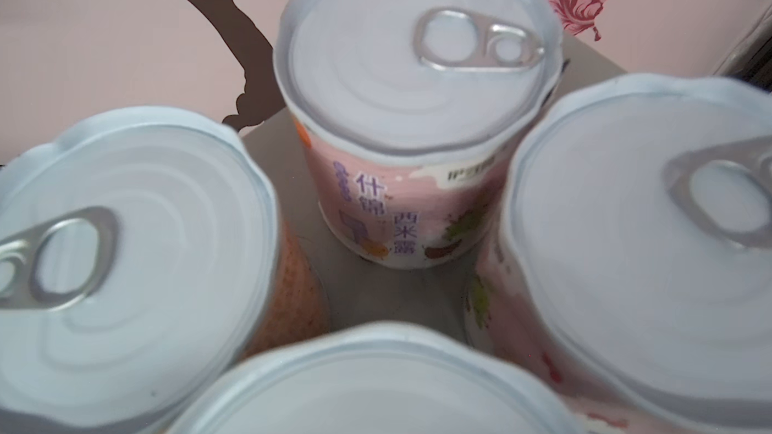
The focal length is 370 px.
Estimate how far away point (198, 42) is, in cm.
45.0
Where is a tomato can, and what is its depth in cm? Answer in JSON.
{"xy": [121, 272], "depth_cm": 8.1}
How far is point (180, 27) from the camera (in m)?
0.43
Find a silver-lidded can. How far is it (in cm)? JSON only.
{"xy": [417, 52], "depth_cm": 9.7}
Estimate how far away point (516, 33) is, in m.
0.10
